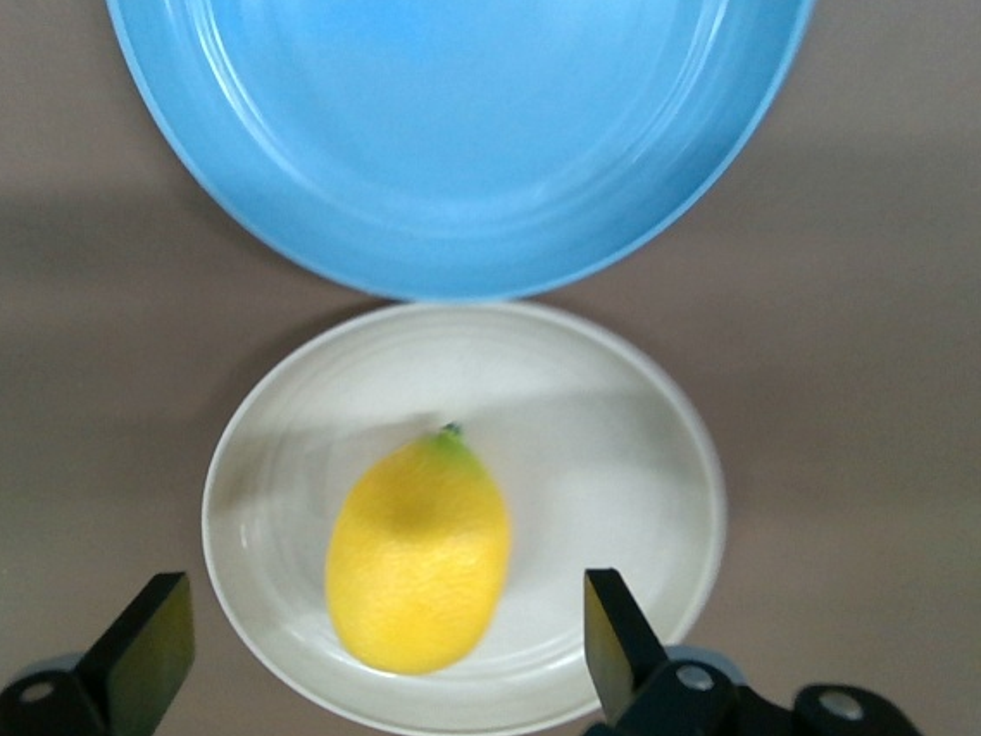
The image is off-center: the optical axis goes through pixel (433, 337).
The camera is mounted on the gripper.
Question: How is the lemon positioned relative to the gripper's fingertips? Answer with x, y, z in cm, where the camera axes are x forward, y right, z up.
Answer: (5.9, 0.6, -1.0)

